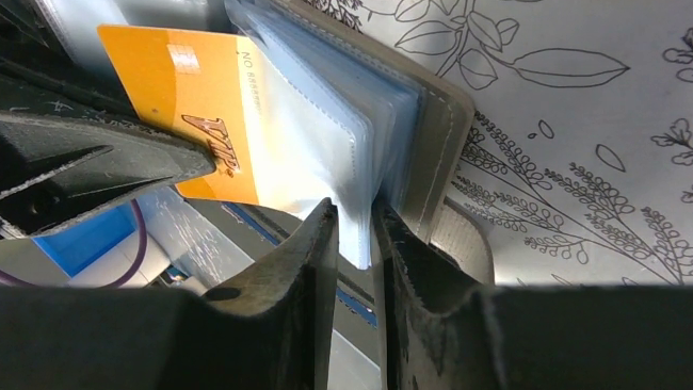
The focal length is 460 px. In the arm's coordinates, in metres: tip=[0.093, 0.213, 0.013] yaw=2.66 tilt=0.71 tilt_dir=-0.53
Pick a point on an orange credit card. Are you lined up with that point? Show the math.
Orange credit card: at (183, 96)
Spot straight below the gripper: (354, 205)
Error right in the image ≈ -0.061 m
Error up in the image ≈ 0.024 m
Image right, in the arm's axes = (cos(yaw), sin(yaw)) = (cos(2.66), sin(2.66)) = (-0.886, 0.463)
Image up, in the arm's axes = (-sin(yaw), cos(yaw)) = (-0.463, -0.886)
Move = error right × image right + error up × image up = -0.061 × (-0.886, 0.463) + 0.024 × (-0.463, -0.886) = (0.043, -0.050) m
Target = tip + move = (0.093, 0.213) + (0.043, -0.050) = (0.136, 0.163) m
Length of the move = √(0.043² + (-0.050)²) = 0.066 m
Lined up (within 0.02 m)? 0.066 ≥ 0.02, so no
